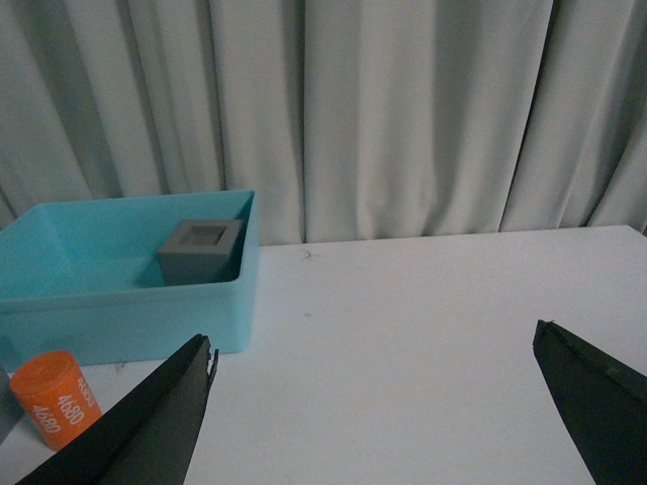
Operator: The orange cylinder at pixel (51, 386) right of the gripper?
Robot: No.
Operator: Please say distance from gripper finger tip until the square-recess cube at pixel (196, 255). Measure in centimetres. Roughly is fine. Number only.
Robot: 41
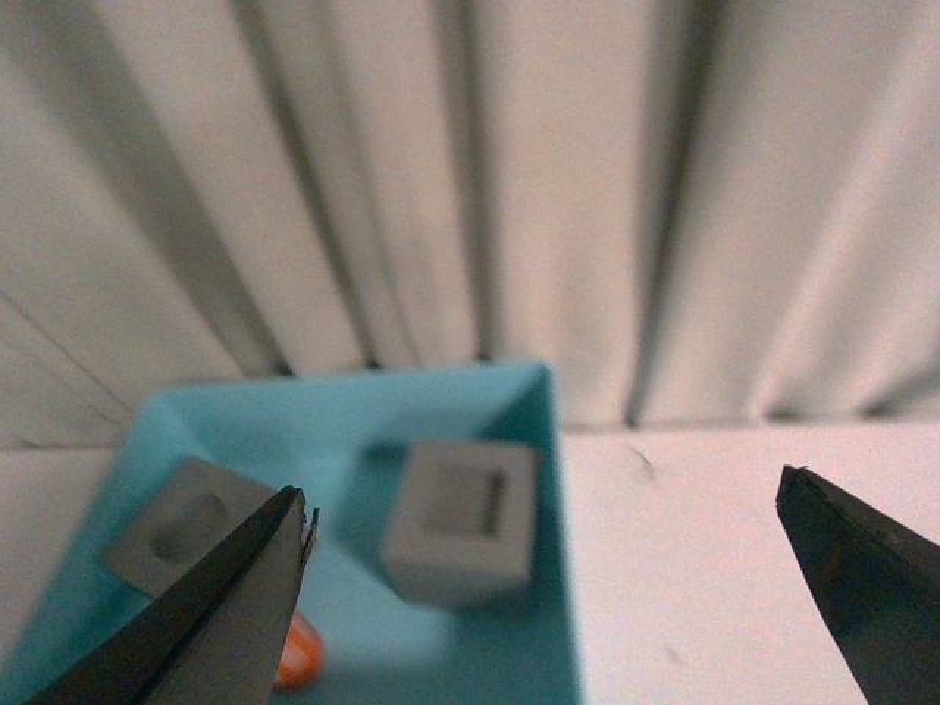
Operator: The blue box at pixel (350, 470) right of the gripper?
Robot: No.
